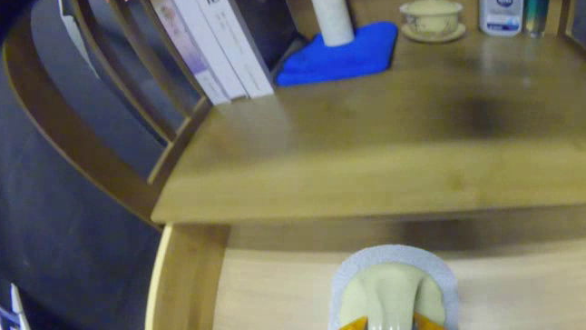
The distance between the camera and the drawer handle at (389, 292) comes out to 11.9 cm.
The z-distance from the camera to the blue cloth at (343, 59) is 33.0 cm.
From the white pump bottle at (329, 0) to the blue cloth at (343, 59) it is 11.1 cm.
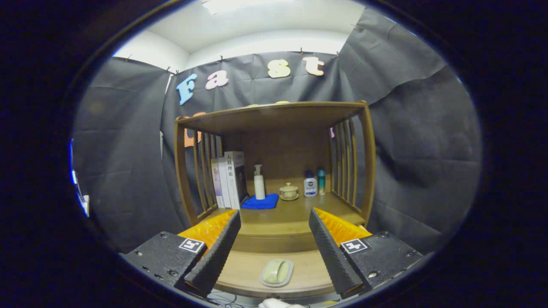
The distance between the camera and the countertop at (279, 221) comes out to 39.2 cm.
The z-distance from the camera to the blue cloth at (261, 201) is 55.3 cm.
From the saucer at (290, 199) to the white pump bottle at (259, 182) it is 16.4 cm.
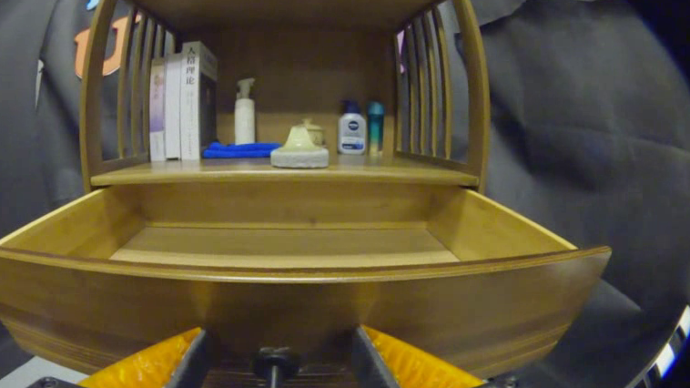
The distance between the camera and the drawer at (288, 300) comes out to 11.6 cm.
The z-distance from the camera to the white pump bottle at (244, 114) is 58.0 cm.
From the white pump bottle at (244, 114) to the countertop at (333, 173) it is 35.4 cm.
